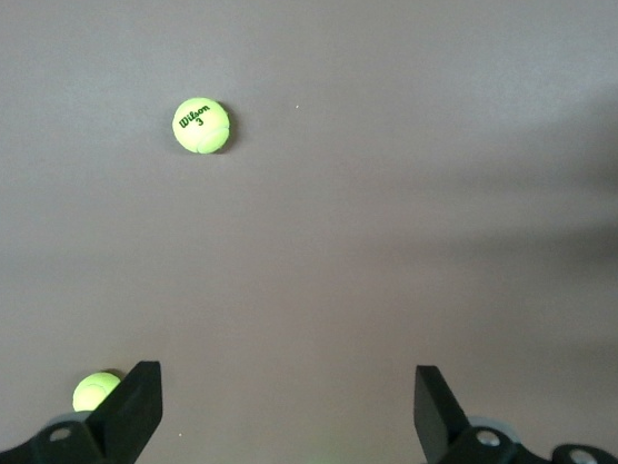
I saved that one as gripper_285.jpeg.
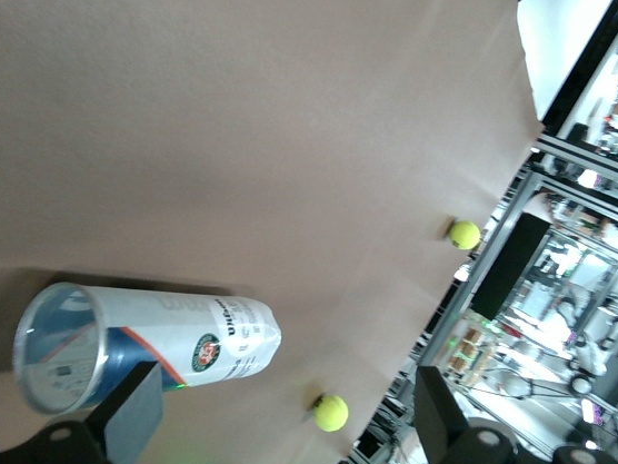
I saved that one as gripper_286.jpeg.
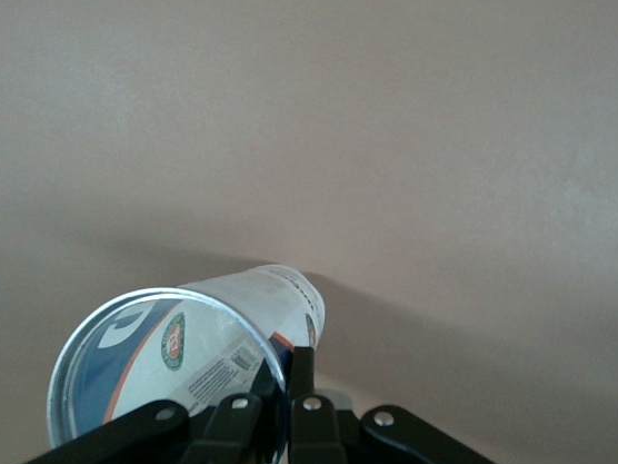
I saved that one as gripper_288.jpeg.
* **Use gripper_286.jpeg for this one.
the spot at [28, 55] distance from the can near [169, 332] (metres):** 0.179
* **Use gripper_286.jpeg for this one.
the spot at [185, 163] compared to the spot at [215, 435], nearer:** spot at [185, 163]
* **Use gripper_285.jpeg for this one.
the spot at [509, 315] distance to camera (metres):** 0.629
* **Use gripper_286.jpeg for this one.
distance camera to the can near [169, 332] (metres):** 0.290
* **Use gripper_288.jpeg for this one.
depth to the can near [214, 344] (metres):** 0.195
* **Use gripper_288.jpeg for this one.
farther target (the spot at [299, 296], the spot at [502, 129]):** spot at [502, 129]
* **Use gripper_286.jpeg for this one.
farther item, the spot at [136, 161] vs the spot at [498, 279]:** spot at [498, 279]
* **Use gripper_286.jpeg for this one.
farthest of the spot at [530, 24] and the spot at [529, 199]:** spot at [529, 199]
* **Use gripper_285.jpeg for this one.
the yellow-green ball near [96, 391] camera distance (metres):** 0.609
